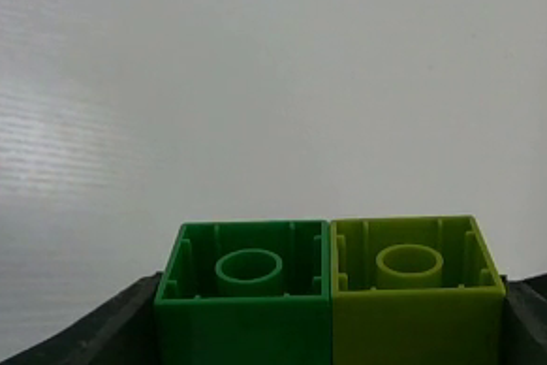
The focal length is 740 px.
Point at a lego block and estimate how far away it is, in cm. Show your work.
Pixel: (416, 283)
Edges: (333, 300), (504, 295)
Apparent size = √((504 - 333)² + (300 - 295)²) = 171 px
Real size ≈ 3.1 cm
Depth = focal length × real size / apparent size = 740 × 3.1 / 171 = 13.4 cm
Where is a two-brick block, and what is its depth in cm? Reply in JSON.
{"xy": [361, 320], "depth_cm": 13.3}
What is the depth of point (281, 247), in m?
0.154
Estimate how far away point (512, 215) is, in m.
0.636
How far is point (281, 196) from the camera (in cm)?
40.8
